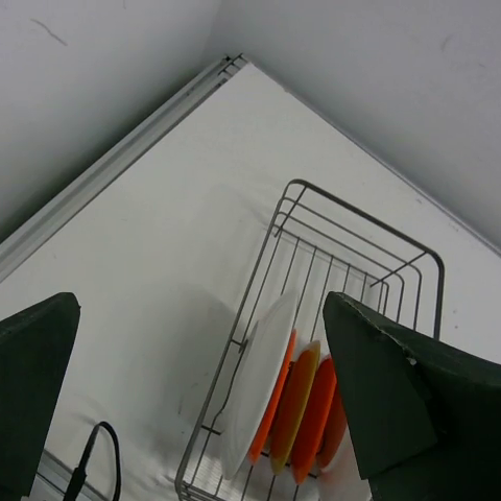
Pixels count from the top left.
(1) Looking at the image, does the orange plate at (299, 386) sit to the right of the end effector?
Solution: Yes.
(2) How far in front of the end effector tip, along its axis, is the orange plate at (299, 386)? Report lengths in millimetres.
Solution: The orange plate at (299, 386) lies ahead of the gripper tips, along the gripper axis, by 76 mm.
